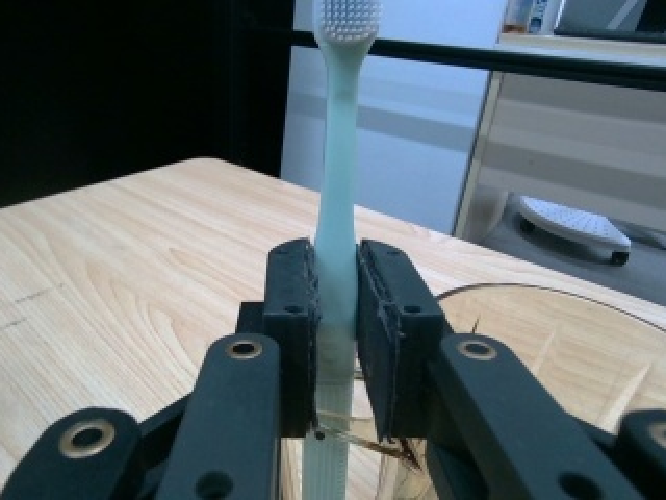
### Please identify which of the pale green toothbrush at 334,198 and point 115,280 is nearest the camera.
pale green toothbrush at 334,198

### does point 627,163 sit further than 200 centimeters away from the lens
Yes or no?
no

